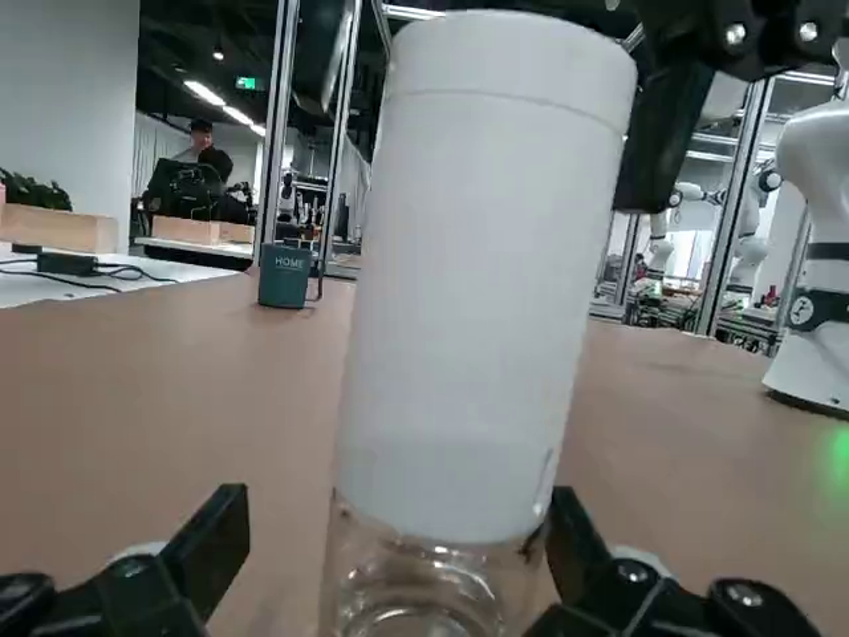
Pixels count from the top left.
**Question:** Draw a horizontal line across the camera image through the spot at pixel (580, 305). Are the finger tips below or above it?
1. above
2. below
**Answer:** 2. below

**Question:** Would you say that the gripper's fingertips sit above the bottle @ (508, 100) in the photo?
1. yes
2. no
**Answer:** 2. no

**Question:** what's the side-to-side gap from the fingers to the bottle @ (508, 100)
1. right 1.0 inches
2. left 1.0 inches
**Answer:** 1. right 1.0 inches

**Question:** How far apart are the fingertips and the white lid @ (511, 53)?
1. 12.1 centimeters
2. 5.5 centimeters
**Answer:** 1. 12.1 centimeters

